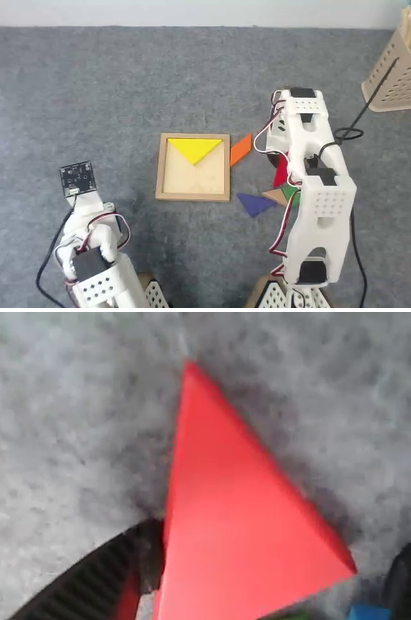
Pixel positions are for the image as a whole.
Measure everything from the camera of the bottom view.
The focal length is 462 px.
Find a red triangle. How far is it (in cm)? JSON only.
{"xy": [232, 512], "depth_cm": 10.8}
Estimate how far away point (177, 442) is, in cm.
9.9
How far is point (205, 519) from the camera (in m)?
0.109
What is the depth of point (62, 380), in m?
0.092
